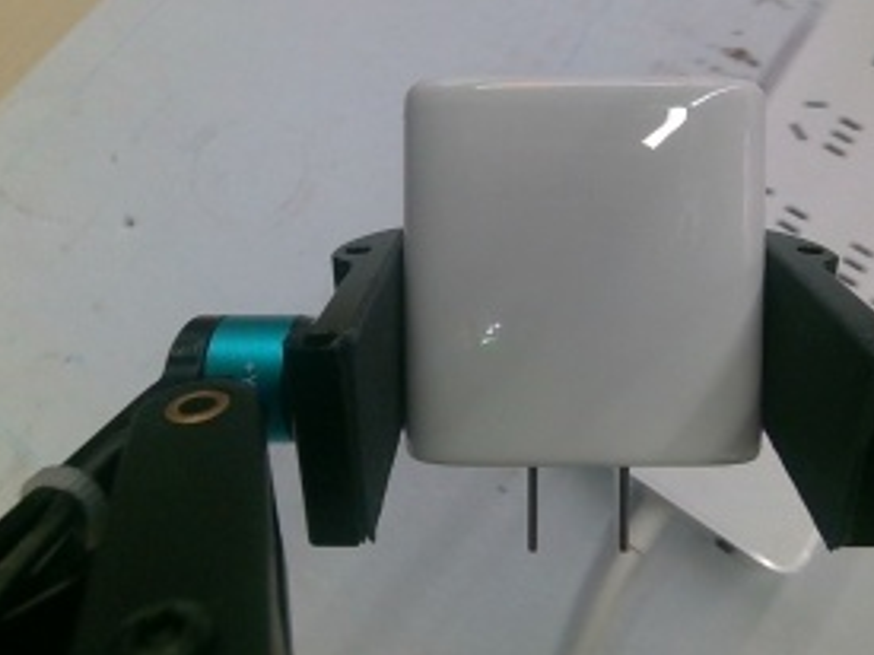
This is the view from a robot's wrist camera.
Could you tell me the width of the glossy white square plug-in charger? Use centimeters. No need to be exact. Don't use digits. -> Five centimetres.
